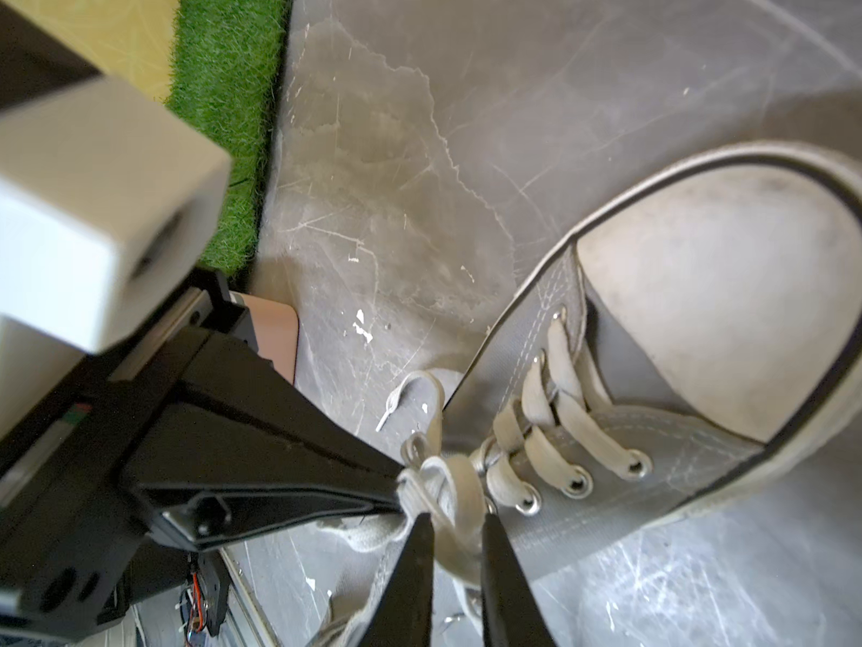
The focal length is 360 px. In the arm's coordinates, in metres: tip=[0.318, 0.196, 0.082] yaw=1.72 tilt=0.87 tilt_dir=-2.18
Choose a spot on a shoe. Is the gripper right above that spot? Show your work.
Shoe: at (692, 343)
Going straight down, the gripper lands at: (506, 502)
Gap right in the image ≈ 0.050 m
Gap up in the image ≈ 0.046 m
Image right, in the arm's axes = (cos(yaw), sin(yaw)) = (cos(1.72), sin(1.72)) = (-0.149, 0.989)
Image up, in the arm's axes = (-sin(yaw), cos(yaw)) = (-0.989, -0.149)
Move = gap right * image right + gap up * image up = 0.050 * (-0.149, 0.989) + 0.046 * (-0.989, -0.149) = (-0.053, 0.043) m
Target = tip + move = (0.318, 0.196) + (-0.053, 0.043) = (0.265, 0.239) m
Length of the move = sqrt((-0.053)^2 + 0.043^2) = 0.068 m
Lined up (within 0.02 m)? 0.068 >= 0.02, so no
